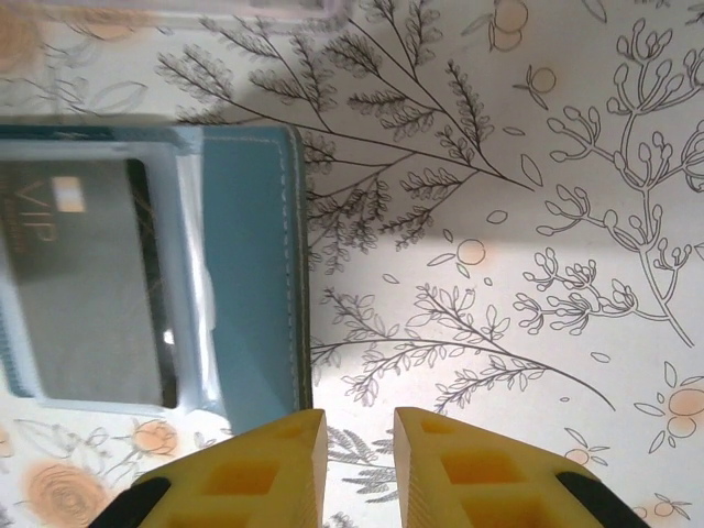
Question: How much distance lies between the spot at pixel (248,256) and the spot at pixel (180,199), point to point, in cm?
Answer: 3.4 cm

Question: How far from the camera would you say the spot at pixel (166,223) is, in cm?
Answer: 13.7 cm

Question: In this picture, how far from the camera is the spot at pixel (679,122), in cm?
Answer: 12.4 cm

